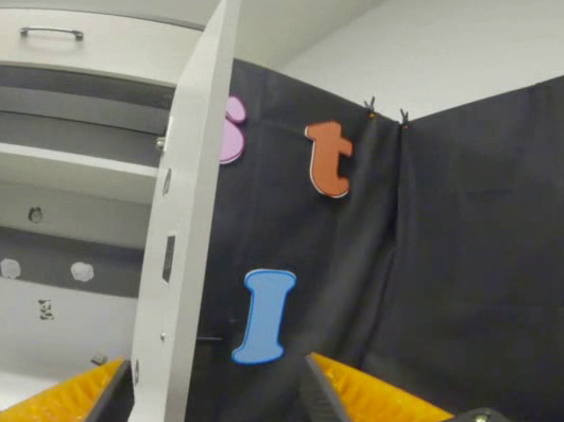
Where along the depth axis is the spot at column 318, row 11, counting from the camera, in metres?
1.746 m.

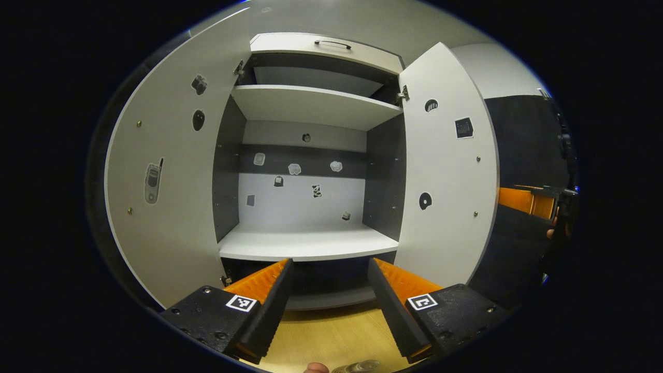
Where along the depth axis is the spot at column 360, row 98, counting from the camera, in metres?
0.378 m.

